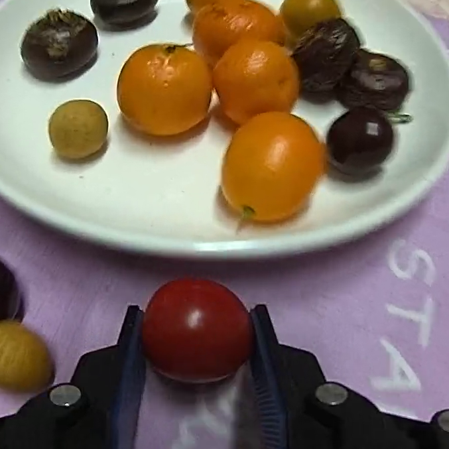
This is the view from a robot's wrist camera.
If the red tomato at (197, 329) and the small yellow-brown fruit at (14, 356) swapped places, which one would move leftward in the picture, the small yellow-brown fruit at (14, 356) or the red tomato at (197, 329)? the red tomato
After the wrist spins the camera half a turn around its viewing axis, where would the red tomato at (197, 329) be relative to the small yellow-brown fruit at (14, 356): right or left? left
